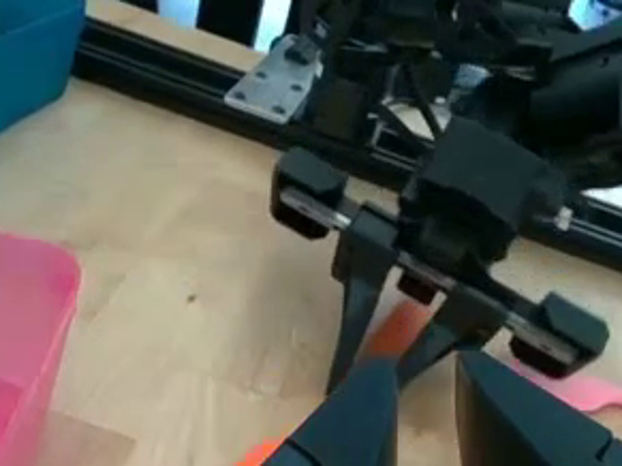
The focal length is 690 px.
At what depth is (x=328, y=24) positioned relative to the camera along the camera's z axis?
476 mm

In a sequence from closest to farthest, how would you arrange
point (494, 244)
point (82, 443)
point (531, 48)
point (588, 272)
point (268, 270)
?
point (82, 443) < point (494, 244) < point (531, 48) < point (268, 270) < point (588, 272)

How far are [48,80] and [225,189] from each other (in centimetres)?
13.9

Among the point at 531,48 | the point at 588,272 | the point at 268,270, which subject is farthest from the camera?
the point at 588,272

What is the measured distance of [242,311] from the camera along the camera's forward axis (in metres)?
0.364

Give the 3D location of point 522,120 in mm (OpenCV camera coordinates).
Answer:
(106, -56, 340)

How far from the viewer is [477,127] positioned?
0.302m

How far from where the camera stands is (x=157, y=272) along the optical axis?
0.372m

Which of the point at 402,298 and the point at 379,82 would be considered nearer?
the point at 402,298

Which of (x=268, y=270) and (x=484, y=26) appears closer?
(x=484, y=26)

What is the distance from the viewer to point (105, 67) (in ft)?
1.731

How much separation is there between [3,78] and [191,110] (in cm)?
14.2

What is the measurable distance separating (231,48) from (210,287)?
36.2 centimetres

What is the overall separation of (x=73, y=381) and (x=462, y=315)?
6.87 inches

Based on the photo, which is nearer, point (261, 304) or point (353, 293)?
point (353, 293)

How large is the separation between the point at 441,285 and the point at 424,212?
0.035 m

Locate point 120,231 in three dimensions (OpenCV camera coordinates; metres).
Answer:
(-0.105, 0.000, 0.393)

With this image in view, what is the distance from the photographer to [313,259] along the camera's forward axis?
0.418 m

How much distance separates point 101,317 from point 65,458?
0.271 feet

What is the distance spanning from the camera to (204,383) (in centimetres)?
31.6

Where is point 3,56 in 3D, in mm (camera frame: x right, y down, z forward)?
(-174, -100, 407)

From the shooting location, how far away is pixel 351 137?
0.513 m

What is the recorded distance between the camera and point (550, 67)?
33.2 centimetres
